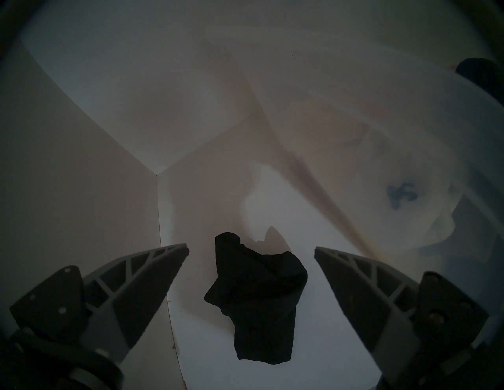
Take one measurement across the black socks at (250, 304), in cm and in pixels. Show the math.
Real size ≈ 12.9 cm
Opposite edges: (239, 358), (262, 254)
Apparent size = sqrt((262 - 239)^2 + (358 - 254)^2) = 107 px
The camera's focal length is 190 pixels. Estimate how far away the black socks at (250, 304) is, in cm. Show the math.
Distance = focal length * real size / apparent size = 190 * 12.9 / 107 = 22.9 cm
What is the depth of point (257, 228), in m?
0.289
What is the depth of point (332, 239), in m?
0.236
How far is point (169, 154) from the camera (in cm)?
45.4
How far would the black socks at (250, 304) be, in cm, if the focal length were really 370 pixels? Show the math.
Distance = focal length * real size / apparent size = 370 * 12.9 / 107 = 44.6 cm
